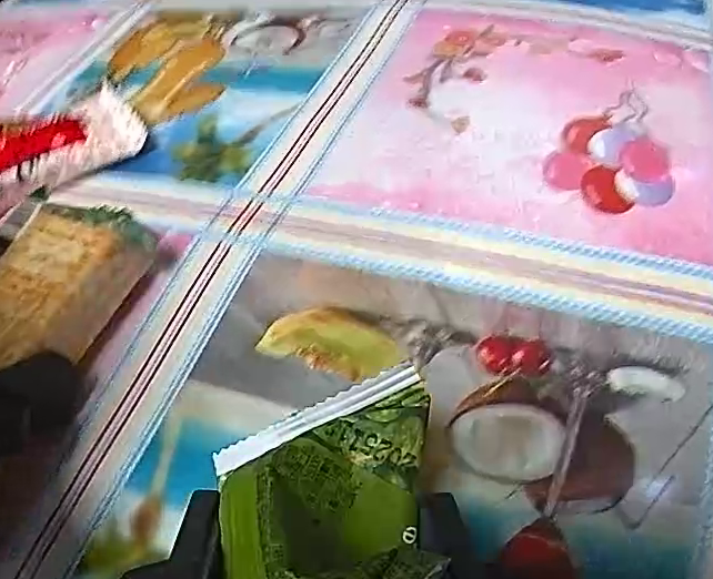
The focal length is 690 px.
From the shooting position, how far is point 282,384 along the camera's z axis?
0.161 metres

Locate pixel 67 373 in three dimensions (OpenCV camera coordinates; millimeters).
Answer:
(-69, 19, 151)

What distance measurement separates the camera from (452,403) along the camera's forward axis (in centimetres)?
15.1

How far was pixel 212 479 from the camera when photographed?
0.479 feet

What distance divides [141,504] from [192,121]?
0.498 feet

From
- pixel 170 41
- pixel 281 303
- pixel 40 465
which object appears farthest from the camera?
pixel 170 41

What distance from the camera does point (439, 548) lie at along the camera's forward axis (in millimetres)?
100

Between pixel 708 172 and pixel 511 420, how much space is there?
110mm

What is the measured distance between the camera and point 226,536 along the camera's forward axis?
10.2 cm

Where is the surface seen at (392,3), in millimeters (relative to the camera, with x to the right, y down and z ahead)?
(17, -128, 288)

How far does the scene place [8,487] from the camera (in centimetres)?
15.0

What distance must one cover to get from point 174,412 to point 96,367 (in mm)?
30

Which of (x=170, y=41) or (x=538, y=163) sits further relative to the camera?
(x=170, y=41)

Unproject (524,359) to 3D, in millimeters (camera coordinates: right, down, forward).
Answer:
(39, 16, 155)

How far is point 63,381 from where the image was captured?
15.0cm

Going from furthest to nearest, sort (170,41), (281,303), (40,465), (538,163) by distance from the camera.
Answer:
(170,41) → (538,163) → (281,303) → (40,465)

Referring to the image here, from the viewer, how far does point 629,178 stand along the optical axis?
0.192 metres

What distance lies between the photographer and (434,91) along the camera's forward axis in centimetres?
23.6

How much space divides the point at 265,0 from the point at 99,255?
0.649 ft

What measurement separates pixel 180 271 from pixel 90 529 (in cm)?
7.9

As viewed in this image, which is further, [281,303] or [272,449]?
[281,303]

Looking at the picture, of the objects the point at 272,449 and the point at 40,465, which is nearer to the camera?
the point at 272,449

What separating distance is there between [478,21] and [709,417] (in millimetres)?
192
